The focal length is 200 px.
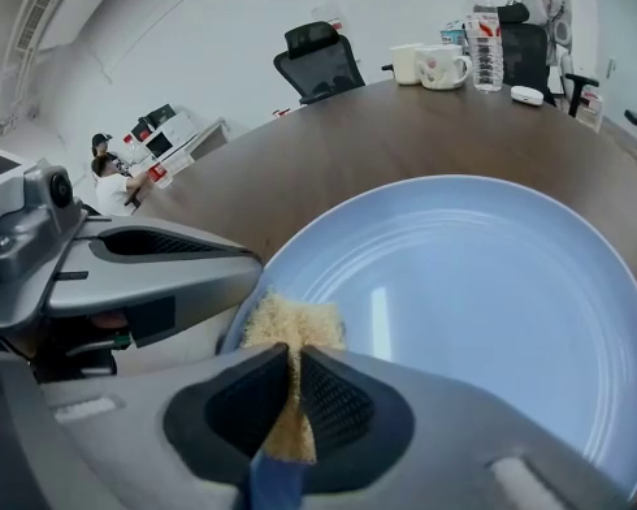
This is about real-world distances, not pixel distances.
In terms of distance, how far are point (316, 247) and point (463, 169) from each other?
175 millimetres

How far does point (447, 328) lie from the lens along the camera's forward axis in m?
0.103

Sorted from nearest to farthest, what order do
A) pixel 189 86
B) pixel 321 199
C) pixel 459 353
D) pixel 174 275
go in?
1. pixel 174 275
2. pixel 459 353
3. pixel 321 199
4. pixel 189 86

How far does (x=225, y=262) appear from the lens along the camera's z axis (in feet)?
0.316

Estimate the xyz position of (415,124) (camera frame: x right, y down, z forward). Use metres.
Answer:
(0.152, -0.194, 0.255)

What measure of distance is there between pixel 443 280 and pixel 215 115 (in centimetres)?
282.9

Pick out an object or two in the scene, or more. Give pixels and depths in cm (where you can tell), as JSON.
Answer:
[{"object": "plate", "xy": [481, 311]}, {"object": "sponge", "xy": [289, 324], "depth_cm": 12.6}]

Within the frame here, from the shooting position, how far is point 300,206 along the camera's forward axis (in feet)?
0.715

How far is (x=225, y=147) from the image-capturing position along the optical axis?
0.542 meters

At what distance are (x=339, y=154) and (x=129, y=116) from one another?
345.7 centimetres

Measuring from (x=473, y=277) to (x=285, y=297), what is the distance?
4.93 inches

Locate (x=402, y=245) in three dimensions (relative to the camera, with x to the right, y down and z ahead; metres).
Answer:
(0.061, -0.007, 0.140)

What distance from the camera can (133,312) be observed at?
0.053 m

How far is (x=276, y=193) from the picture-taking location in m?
0.253

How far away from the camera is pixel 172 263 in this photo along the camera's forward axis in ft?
0.244

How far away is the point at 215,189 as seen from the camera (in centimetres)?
34.5

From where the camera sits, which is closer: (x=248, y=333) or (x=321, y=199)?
(x=248, y=333)

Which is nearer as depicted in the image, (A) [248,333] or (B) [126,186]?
(A) [248,333]
